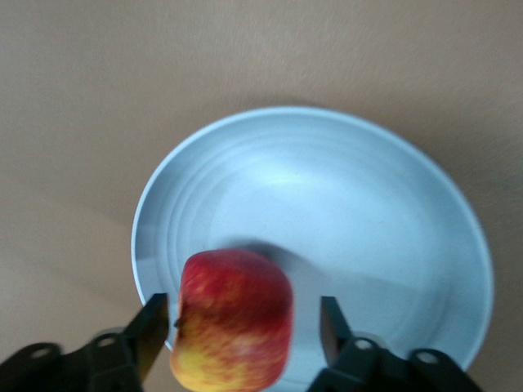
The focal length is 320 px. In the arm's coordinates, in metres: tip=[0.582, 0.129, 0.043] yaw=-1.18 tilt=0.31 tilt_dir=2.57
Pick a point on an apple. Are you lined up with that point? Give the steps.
Apple: pixel (231, 346)
Going straight down, the gripper lands at: (244, 319)
Error right in the image ≈ 0.002 m
Error up in the image ≈ 0.003 m
Image right, in the arm's axes = (cos(yaw), sin(yaw)) = (cos(-1.18), sin(-1.18)) = (0.381, -0.925)
Image up, in the arm's axes = (-sin(yaw), cos(yaw)) = (0.925, 0.381)
Move = error right × image right + error up × image up = 0.002 × (0.381, -0.925) + 0.003 × (0.925, 0.381) = (0.004, -0.001) m
New position = tip + move = (0.582, 0.129) + (0.004, -0.001) = (0.586, 0.128) m
Distance to move = √(0.004² + (-0.001)²) = 0.004 m
Lined up (within 0.02 m)? 0.004 < 0.02, so yes
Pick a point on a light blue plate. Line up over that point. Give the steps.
Light blue plate: pixel (319, 189)
Going straight down, the gripper lands at: (244, 319)
Error right in the image ≈ 0.033 m
Error up in the image ≈ 0.062 m
Image right, in the arm's axes = (cos(yaw), sin(yaw)) = (cos(-1.18), sin(-1.18)) = (0.381, -0.925)
Image up, in the arm's axes = (-sin(yaw), cos(yaw)) = (0.925, 0.381)
Move = error right × image right + error up × image up = 0.033 × (0.381, -0.925) + 0.062 × (0.925, 0.381) = (0.070, -0.007) m
New position = tip + move = (0.582, 0.129) + (0.070, -0.007) = (0.652, 0.122) m
Distance to move = √(0.070² + (-0.007)²) = 0.070 m
Lined up to begin with (within 0.02 m)? 0.070 ≥ 0.02, so no
